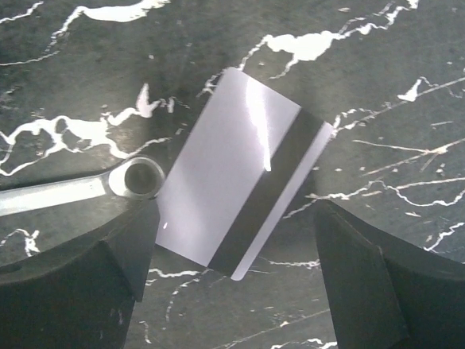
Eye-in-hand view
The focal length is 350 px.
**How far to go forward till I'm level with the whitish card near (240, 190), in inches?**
Close to 0.3 in.

